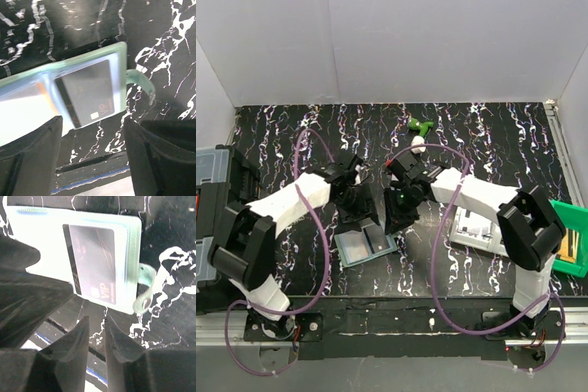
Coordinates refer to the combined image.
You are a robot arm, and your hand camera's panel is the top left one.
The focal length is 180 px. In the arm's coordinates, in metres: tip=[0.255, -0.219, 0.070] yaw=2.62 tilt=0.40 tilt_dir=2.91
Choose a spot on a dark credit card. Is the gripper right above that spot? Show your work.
Dark credit card: pixel (88, 92)
Spot straight below the gripper: (77, 92)
Offset right in the image ≈ 0.011 m
Offset up in the image ≈ -0.003 m
Image right, in the arm's axes = (cos(yaw), sin(yaw)) = (cos(2.62), sin(2.62)) = (-0.867, 0.498)
Image up, in the arm's axes = (-sin(yaw), cos(yaw)) = (-0.498, -0.867)
Move = offset right × image right + offset up × image up = 0.011 × (-0.867, 0.498) + (-0.003) × (-0.498, -0.867) = (-0.008, 0.008) m
Goal = tip + move = (0.255, -0.219) + (-0.008, 0.008) = (0.247, -0.211) m
Length of the move = √((-0.008)² + 0.008²) = 0.011 m
Lined up (within 0.02 m)? 0.011 < 0.02, so yes
